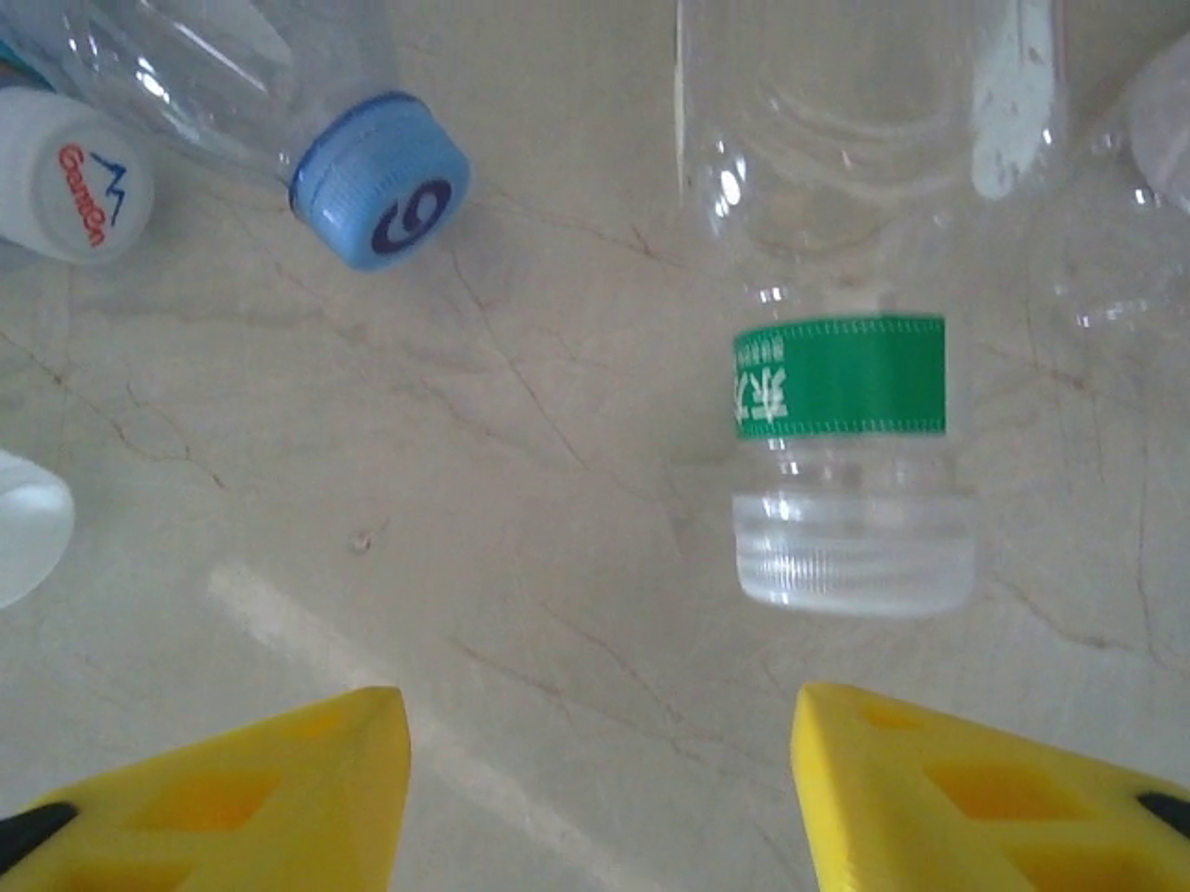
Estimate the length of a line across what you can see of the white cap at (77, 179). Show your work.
Physical size: about 3.1 cm
Endpoints: (77, 101), (77, 262)
Size in the image = 262 - 101 = 161 px
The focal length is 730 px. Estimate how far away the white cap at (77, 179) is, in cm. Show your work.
Distance = focal length * physical size / size in the image = 730 * 3.1 / 161 = 14.1 cm
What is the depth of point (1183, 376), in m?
0.151
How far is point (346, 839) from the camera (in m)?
0.072
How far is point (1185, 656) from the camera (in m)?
0.148
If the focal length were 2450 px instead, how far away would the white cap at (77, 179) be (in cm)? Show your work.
Distance = focal length * physical size / size in the image = 2450 * 3.1 / 161 = 47.2 cm
